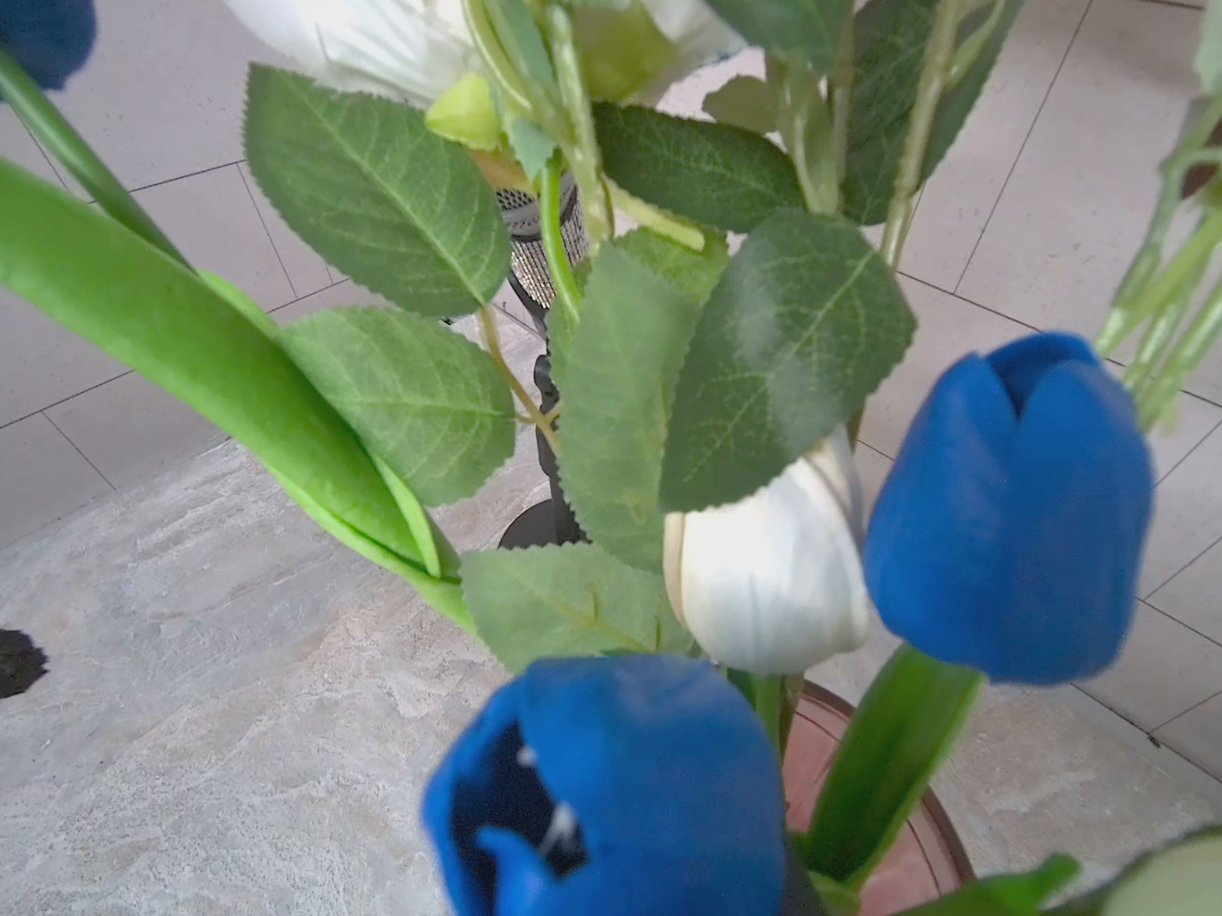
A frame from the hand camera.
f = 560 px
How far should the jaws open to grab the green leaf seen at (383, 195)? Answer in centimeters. 3.1 centimeters
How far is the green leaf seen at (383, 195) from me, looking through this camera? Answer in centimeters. 10.7 centimeters
